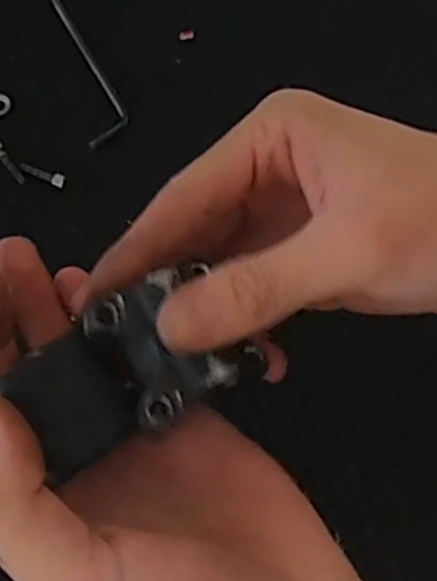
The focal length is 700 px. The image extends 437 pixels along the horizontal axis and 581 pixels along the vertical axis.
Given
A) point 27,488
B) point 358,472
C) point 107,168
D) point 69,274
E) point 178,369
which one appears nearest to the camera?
point 27,488

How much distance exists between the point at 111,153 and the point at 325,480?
183 millimetres

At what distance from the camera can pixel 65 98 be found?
35.4 cm

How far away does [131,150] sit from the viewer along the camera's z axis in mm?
345

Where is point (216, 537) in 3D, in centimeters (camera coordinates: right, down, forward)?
(-0.1, 7.3, 20.6)

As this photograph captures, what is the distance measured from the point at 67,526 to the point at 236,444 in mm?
66

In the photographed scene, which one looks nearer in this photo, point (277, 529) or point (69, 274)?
point (277, 529)

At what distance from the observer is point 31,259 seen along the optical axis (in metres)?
0.22

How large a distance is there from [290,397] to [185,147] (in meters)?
0.13

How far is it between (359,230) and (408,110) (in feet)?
0.65

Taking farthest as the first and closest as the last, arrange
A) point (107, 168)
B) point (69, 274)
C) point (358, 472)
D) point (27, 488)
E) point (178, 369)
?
1. point (107, 168)
2. point (358, 472)
3. point (69, 274)
4. point (178, 369)
5. point (27, 488)

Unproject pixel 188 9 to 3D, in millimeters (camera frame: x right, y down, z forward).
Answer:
(-16, -148, 370)

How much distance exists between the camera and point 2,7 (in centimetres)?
37.3

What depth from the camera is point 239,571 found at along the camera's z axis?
0.18 metres

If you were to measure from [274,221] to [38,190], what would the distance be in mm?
147

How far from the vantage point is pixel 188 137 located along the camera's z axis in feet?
1.15

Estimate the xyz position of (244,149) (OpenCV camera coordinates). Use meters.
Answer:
(0.008, -0.043, 0.212)

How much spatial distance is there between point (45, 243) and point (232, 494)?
0.565 ft

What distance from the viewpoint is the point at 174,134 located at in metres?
0.35

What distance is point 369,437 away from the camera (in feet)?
0.99

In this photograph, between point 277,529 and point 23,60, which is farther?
point 23,60

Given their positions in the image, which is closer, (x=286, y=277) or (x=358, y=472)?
(x=286, y=277)

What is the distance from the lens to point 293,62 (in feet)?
1.20
